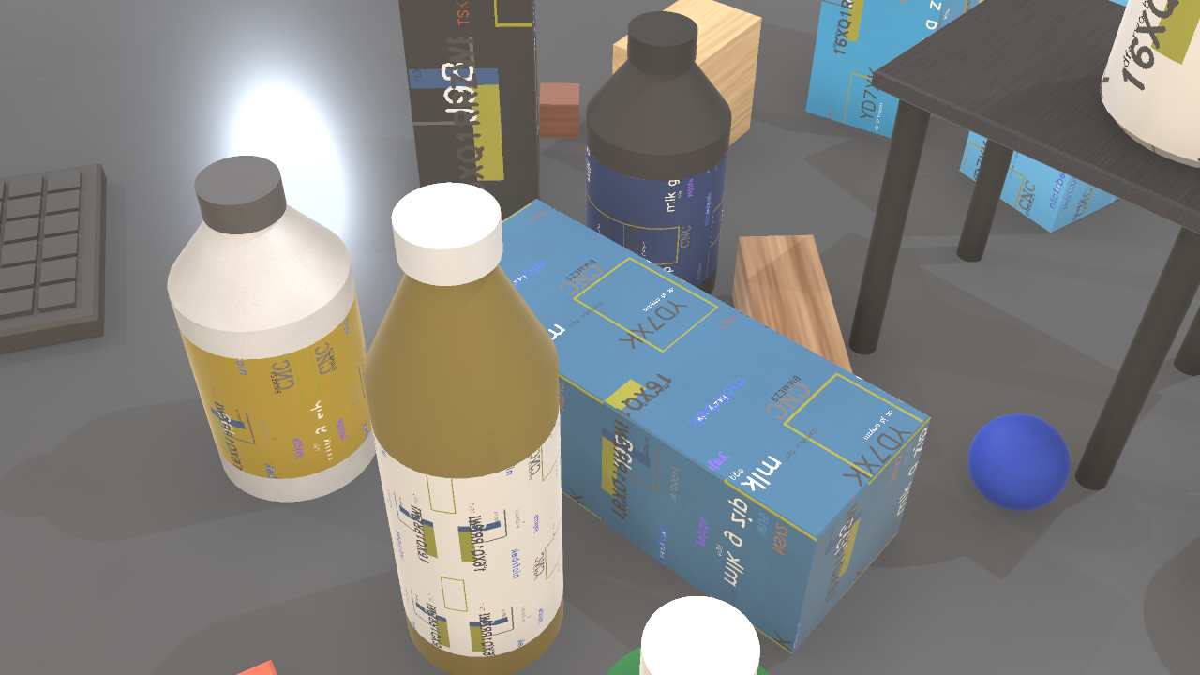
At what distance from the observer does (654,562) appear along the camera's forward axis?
47.7 cm

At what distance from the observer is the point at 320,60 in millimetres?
755

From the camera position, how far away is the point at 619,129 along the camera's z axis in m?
0.519

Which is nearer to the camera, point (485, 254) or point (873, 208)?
point (485, 254)

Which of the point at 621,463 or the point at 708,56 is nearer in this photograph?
the point at 621,463

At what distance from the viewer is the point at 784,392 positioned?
1.467 feet

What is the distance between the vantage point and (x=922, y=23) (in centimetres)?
64.3

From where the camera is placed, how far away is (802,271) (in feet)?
1.810

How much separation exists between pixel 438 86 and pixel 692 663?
33.5 centimetres

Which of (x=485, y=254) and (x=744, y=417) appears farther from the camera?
(x=744, y=417)

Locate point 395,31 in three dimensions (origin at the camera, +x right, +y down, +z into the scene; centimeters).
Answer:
(-13.4, -20.0, 78.2)

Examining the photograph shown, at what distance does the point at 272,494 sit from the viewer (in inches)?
19.49

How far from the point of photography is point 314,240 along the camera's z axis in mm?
447

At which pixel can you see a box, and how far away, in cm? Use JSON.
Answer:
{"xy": [712, 429], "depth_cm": 43.3}

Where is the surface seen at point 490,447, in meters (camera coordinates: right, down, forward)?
(-0.032, 0.033, 0.354)

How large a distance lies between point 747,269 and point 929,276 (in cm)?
11.3

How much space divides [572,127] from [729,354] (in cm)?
27.0

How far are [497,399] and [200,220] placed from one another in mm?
349
